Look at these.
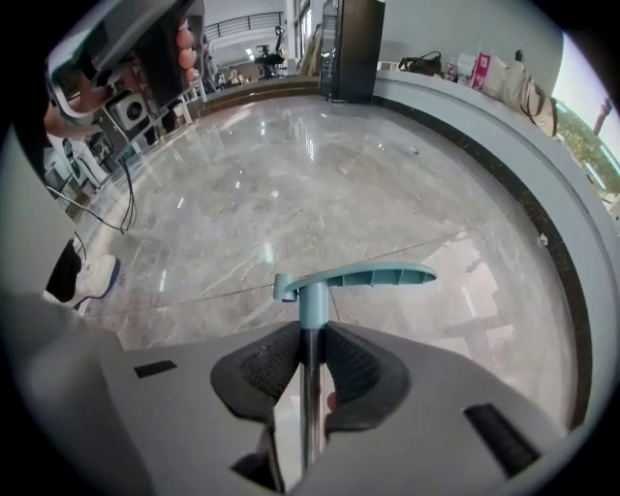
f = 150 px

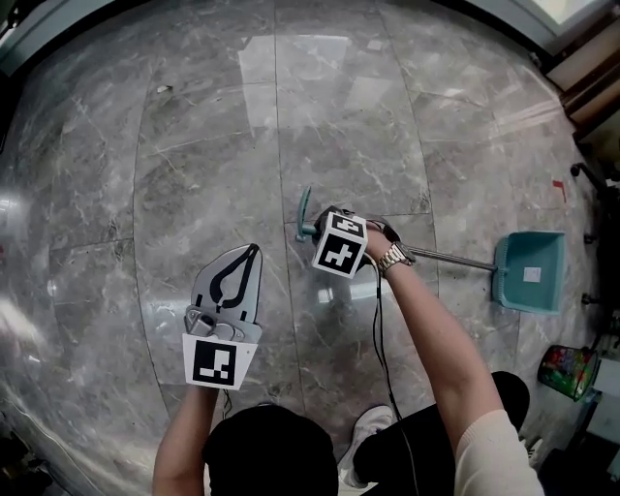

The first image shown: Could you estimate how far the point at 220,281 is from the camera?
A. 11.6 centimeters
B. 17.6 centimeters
B.
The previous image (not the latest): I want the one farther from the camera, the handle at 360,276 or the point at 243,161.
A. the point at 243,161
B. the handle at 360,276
A.
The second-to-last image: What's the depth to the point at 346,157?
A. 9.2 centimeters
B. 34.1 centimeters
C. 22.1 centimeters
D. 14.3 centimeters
B.
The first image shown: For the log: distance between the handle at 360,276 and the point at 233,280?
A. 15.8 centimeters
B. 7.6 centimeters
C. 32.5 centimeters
A.
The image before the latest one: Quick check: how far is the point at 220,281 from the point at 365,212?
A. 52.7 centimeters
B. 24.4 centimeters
B.
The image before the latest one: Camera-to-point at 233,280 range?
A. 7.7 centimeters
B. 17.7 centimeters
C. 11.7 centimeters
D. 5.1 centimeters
B.
